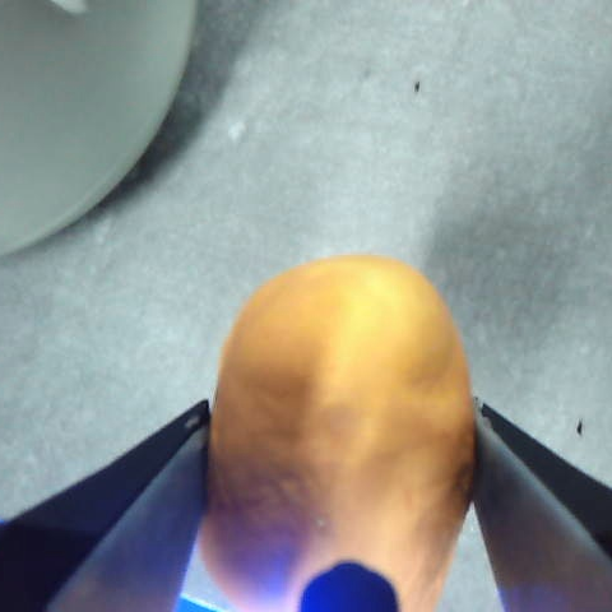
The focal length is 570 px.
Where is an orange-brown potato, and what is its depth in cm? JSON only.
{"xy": [343, 446], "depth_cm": 9.4}
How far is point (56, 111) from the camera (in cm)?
19.9
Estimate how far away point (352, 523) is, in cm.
9.3
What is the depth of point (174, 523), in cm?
10.5
